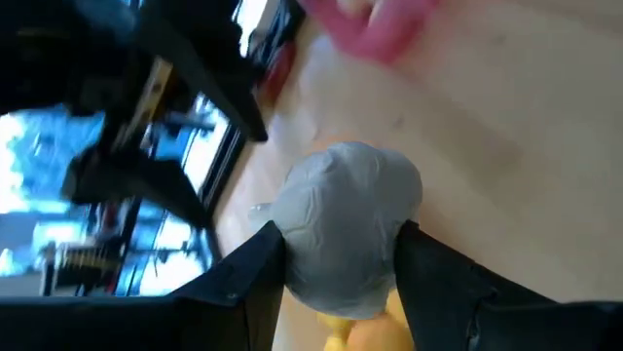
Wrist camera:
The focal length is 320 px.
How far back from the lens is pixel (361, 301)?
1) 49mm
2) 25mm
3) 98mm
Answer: 3)
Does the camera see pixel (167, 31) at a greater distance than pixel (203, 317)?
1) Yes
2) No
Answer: 1)
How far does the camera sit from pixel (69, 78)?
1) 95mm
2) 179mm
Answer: 2)
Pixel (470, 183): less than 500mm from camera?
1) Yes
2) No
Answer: 1)
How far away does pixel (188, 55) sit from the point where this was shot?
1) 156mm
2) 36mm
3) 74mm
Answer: 1)
